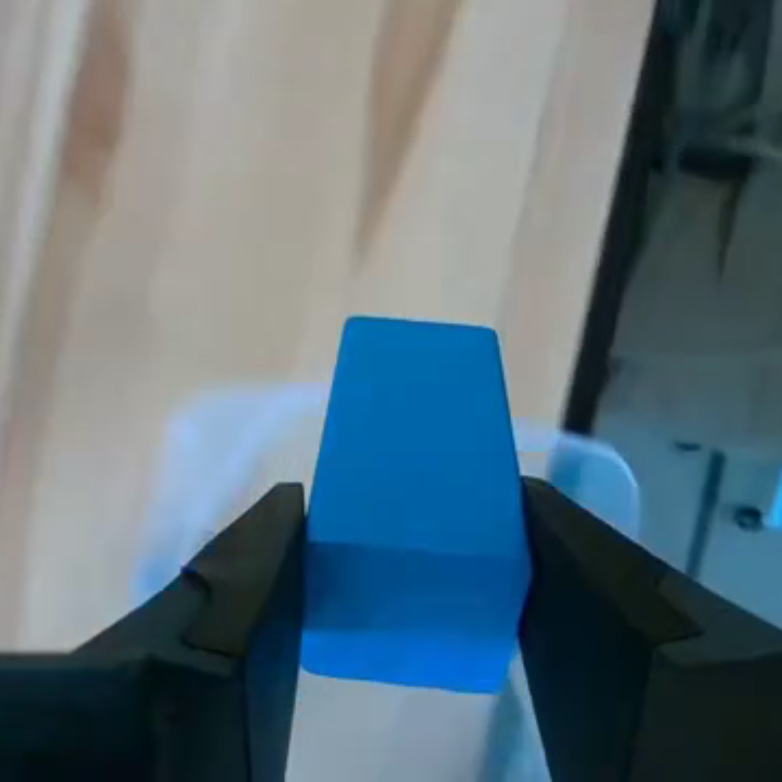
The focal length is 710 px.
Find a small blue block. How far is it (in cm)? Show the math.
Position in the image: (415, 585)
Edge pixels: (312, 495), (522, 514)
Span in pixels = sqrt((522 - 312)**2 + (514 - 495)**2) = 211 px
True span ~ 2.9 cm
Depth = focal length * true span / span in pixels = 710 * 2.9 / 211 = 9.8 cm
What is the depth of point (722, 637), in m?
0.063
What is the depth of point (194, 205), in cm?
23.4
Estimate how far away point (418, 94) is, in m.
0.270
